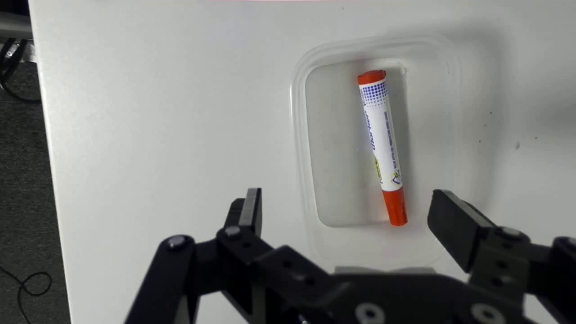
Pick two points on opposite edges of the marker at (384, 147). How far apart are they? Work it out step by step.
True span ≈ 1.9 cm
Edge pixels: (372, 150), (396, 146)
Span in pixels = √((396 - 372)² + (150 - 146)²) = 24 px
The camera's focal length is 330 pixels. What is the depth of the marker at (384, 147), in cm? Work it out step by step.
Distance = focal length × true span / span in pixels = 330 × 1.9 / 24 = 26.1 cm
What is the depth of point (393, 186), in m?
0.27
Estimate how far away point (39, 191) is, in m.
1.04
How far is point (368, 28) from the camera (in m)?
0.25
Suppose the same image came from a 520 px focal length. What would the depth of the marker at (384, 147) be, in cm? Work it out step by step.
Distance = focal length × true span / span in pixels = 520 × 1.9 / 24 = 41.2 cm
